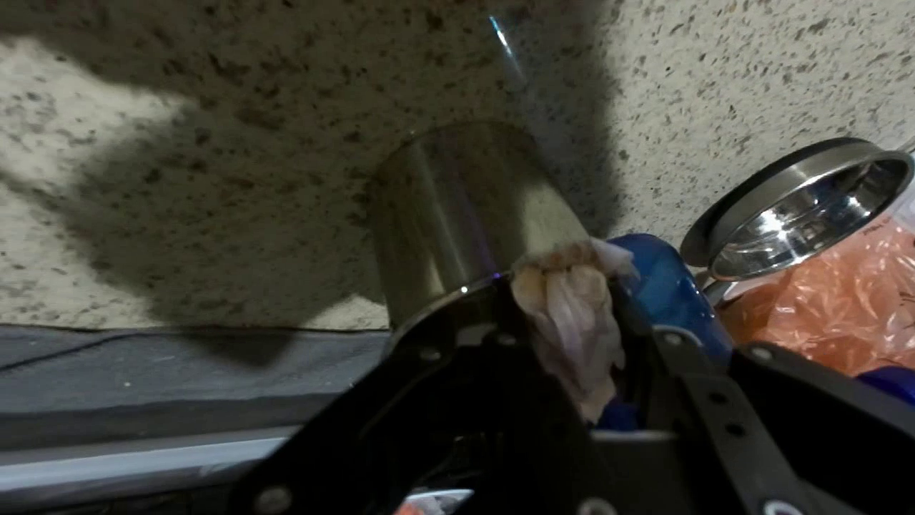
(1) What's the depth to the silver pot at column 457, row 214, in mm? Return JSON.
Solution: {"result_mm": 183}
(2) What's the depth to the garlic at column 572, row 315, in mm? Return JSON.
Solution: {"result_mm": 147}
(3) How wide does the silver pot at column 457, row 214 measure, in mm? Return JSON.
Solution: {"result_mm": 76}
